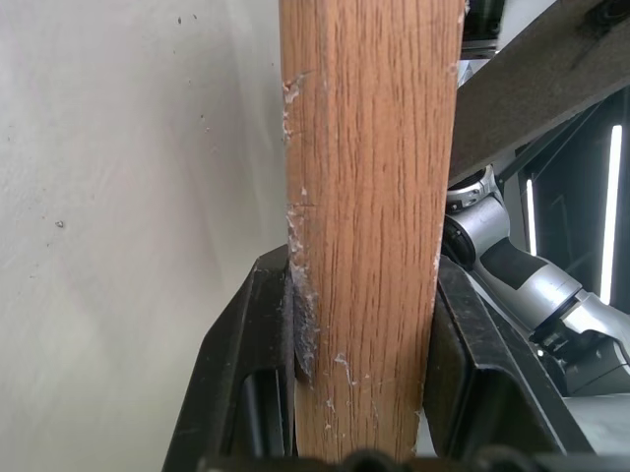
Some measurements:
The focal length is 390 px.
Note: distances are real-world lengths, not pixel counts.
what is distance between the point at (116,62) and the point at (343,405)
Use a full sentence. The distance from the point at (116,62) to the point at (343,405) is 111 mm.
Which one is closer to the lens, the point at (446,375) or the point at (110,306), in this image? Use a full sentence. Looking at the point at (446,375) and the point at (110,306), the camera sits closer to the point at (446,375).
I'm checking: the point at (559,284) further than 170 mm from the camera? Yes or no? Yes.
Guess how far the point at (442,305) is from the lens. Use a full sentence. From where the picture was taken, the point at (442,305) is about 70 mm away.
